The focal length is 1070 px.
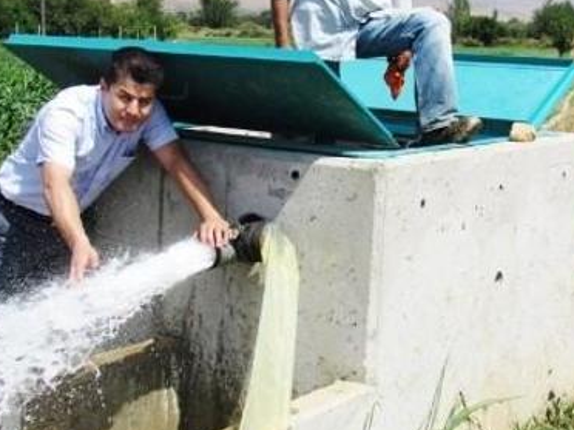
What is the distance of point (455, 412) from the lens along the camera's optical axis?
4.07 meters

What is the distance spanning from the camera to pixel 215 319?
13.1 ft

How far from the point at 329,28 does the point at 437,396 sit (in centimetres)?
155

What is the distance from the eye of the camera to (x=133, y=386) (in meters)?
3.88

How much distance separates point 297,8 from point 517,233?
1297 mm

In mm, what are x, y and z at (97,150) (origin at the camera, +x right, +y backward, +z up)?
(-675, -3810, 232)

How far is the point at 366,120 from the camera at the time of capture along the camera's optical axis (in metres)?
3.62

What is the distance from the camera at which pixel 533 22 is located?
258 ft

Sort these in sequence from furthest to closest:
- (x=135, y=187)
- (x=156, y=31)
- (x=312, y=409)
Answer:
(x=156, y=31) > (x=135, y=187) > (x=312, y=409)

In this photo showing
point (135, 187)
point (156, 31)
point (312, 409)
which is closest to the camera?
point (312, 409)

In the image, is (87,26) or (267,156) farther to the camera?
(87,26)

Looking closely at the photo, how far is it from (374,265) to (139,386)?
3.40 feet

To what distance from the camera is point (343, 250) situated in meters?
3.52

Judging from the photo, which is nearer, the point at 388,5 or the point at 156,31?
the point at 388,5

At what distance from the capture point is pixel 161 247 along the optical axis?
413 centimetres

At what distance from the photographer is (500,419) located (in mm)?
4439

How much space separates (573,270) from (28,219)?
245cm

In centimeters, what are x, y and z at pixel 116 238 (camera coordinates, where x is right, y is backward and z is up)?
(-68, -427, -9)

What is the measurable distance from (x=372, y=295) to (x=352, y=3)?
138cm

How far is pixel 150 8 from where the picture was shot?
7560 centimetres

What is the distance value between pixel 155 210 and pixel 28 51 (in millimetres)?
879

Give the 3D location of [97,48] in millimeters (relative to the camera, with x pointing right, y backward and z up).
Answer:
(-693, -3906, 611)

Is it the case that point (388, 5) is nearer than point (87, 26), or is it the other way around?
point (388, 5)
